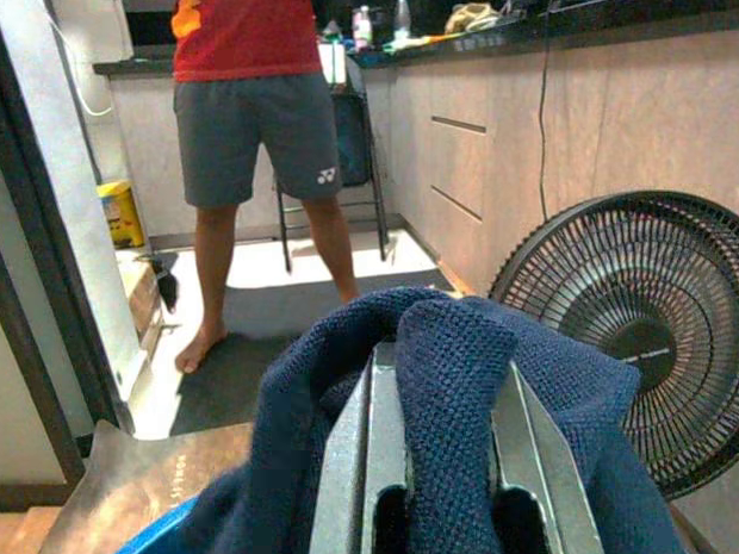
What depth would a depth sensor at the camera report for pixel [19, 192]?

Close to 33.1 in.

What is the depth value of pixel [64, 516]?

It's roughly 34.4 in from the lens.

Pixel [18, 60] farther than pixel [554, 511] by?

30.2 in behind.

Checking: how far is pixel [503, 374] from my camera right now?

It's about 3.0 in away.

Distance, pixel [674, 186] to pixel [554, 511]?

Looks like 29.9 in.

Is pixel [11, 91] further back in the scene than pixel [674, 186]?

Yes.

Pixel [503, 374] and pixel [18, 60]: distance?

Approximately 41.3 in.

